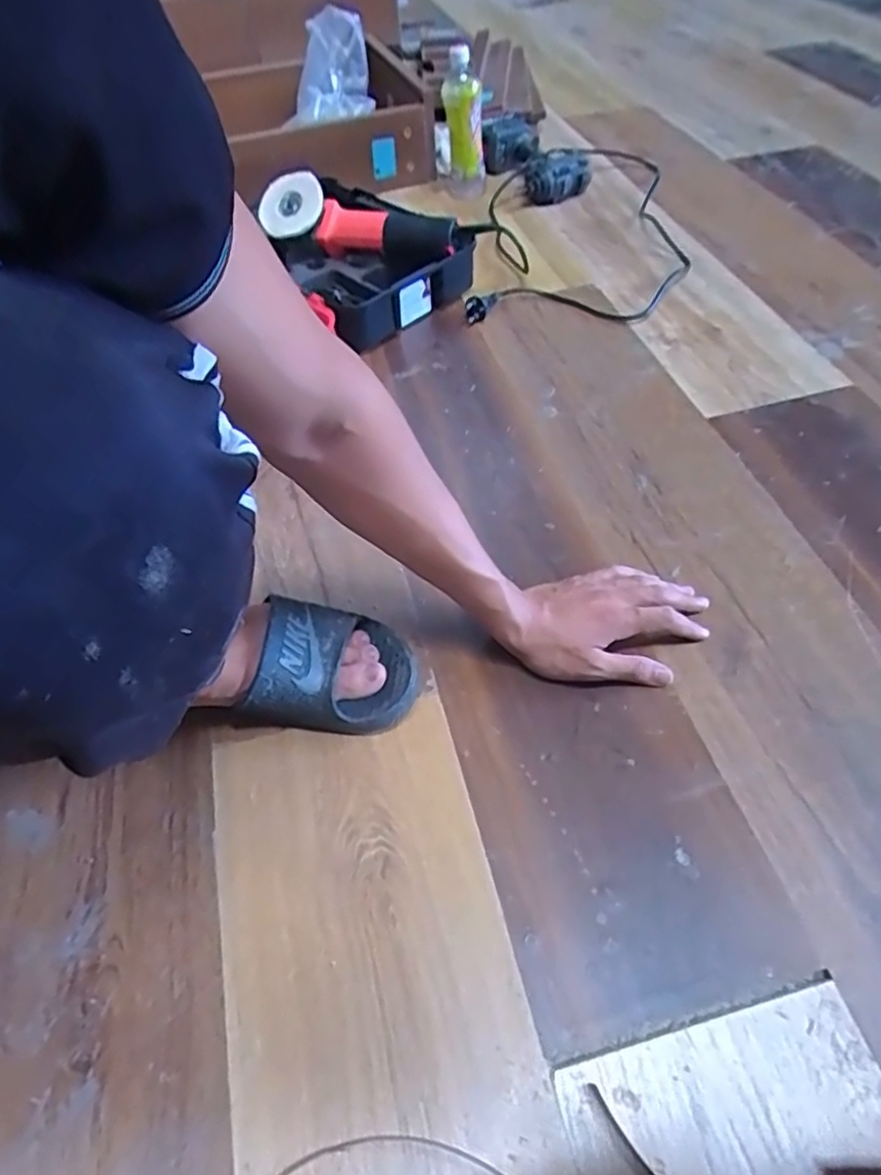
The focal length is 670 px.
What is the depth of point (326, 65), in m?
1.206
